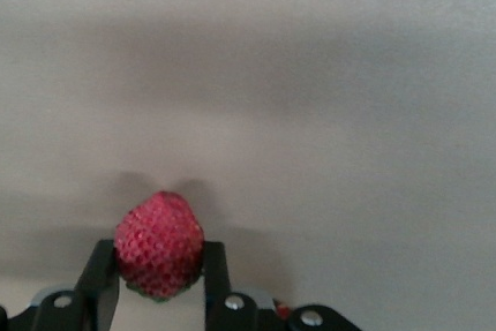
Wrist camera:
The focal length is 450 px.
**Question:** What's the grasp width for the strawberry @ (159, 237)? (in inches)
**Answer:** 1.2 inches

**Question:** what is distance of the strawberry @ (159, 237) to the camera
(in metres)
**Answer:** 0.144 metres

